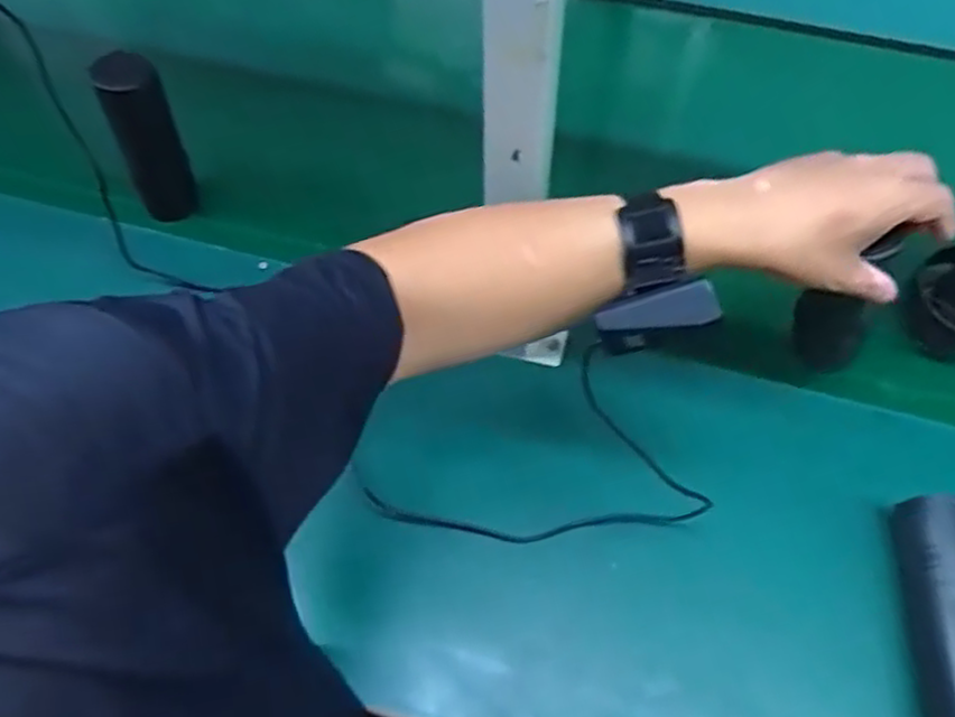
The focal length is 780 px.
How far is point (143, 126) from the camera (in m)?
0.69
